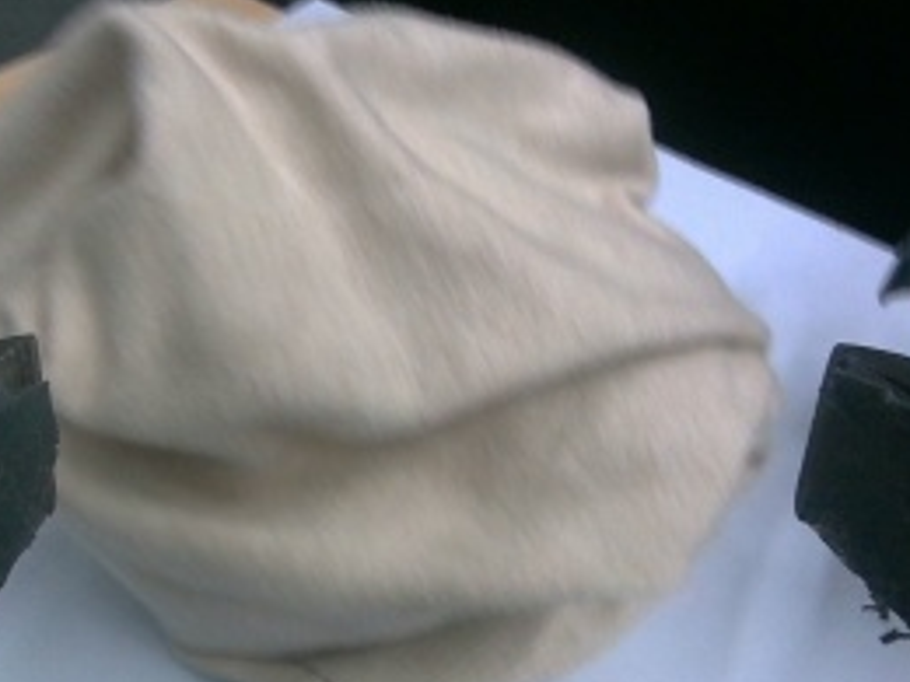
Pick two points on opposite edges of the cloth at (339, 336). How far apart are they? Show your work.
Physical span: about 20.5 cm
Edge pixels: (106, 565), (603, 78)
Span in the image = sqrt((603 - 106)^2 + (565 - 78)^2) = 696 px
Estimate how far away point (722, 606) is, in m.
0.28
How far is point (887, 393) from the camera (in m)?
0.07
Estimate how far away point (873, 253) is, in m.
0.43
